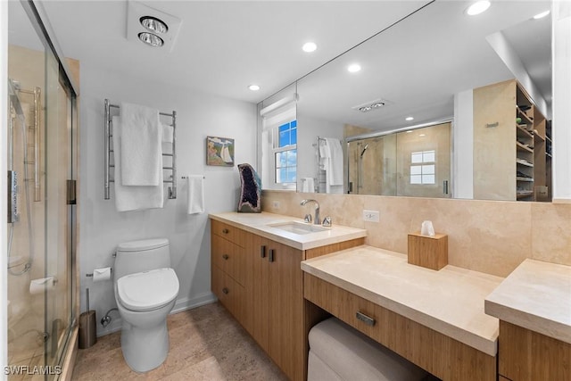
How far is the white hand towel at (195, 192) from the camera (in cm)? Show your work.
Edge pixels: (196, 175), (195, 214)
Physical size ≈ 39.0 cm
Apparent size = √((196 − 195)² + (214 − 175)²) = 39 px
Focal length ≈ 240 px
Depth = focal length × physical size ÷ apparent size = 240 × 39.0 ÷ 39 = 240.0 cm
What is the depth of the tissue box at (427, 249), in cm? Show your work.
Edge pixels: (407, 251), (448, 251)
Physical size ≈ 21.0 cm
Apparent size = 448 − 407 = 41 px
Depth = focal length × physical size ÷ apparent size = 240 × 21.0 ÷ 41 = 122.9 cm
